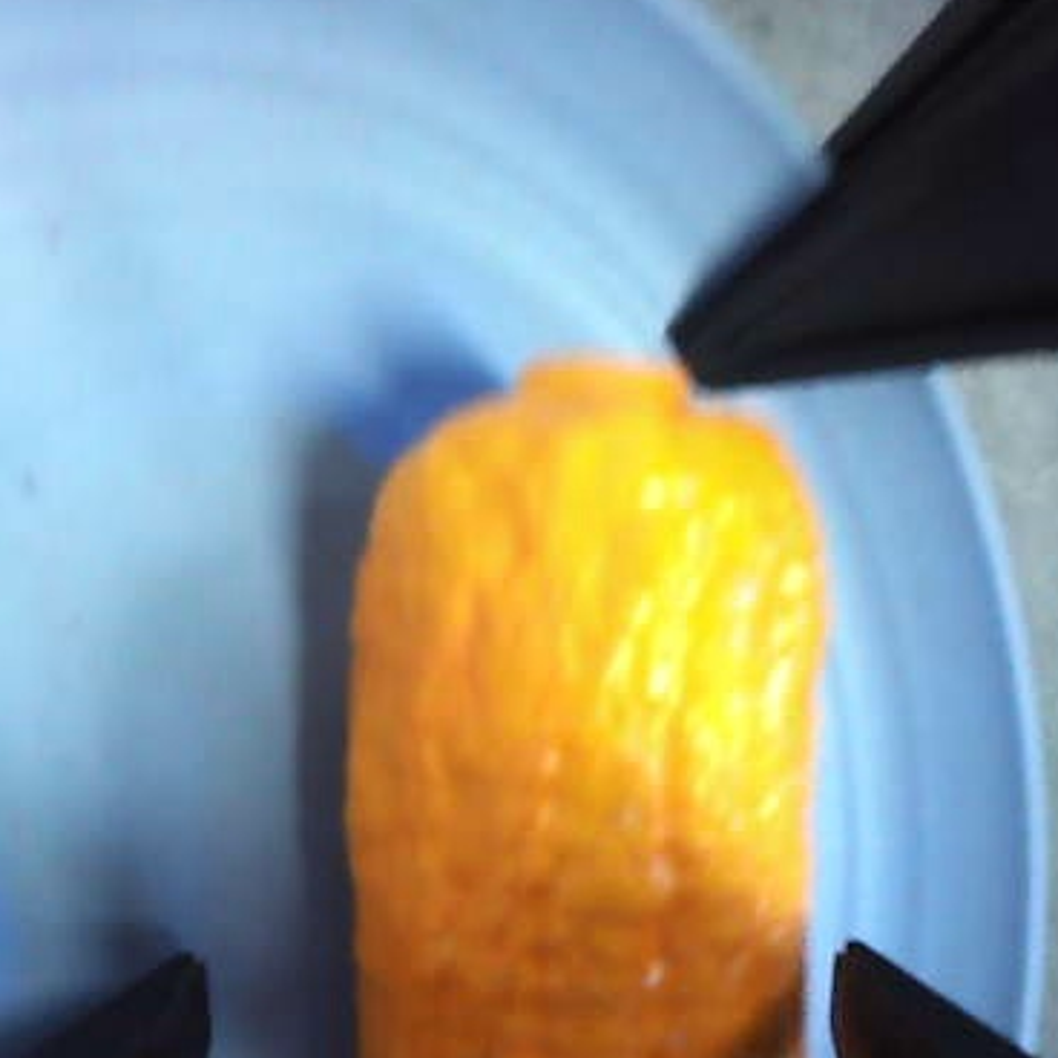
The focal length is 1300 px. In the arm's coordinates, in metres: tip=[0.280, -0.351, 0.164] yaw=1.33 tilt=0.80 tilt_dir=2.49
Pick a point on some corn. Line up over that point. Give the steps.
Corn: pixel (576, 901)
Going straight down, the gripper lands at: (535, 984)
Offset right in the image ~ -0.002 m
Offset up in the image ~ 0.005 m
Image right, in the arm's axes = (cos(yaw), sin(yaw)) = (cos(1.33), sin(1.33)) = (0.238, 0.971)
Image up, in the arm's axes = (-sin(yaw), cos(yaw)) = (-0.971, 0.238)
Move = offset right * image right + offset up * image up = -0.002 * (0.238, 0.971) + 0.005 * (-0.971, 0.238) = (-0.005, -0.001) m
Target = tip + move = (0.280, -0.351) + (-0.005, -0.001) = (0.275, -0.352) m
Distance to move = sqrt((-0.005)**2 + (-0.001)**2) = 0.005 m
Lined up before the move (within 0.02 m)? 0.005 < 0.02, so yes
